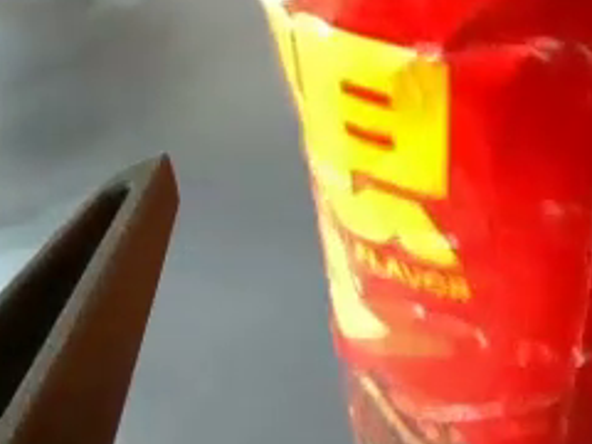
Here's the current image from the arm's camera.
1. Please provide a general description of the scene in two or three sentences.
A shiny, crumpled red package with yellow markings, including the word "FLAVOR", occupies the right side of the view. A dark, pointed gripper finger extends from the lower left. The background is a blurry grey surface.
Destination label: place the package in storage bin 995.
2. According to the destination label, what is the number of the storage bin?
The storage bin number is 995.
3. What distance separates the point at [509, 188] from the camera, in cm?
7.3 cm
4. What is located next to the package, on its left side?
A dark, pointed gripper finger.
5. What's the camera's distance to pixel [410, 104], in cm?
6.9 cm
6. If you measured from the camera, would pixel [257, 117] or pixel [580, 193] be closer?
pixel [580, 193]
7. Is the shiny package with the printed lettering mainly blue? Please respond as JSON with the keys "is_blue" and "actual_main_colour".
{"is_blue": false, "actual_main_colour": "red"}
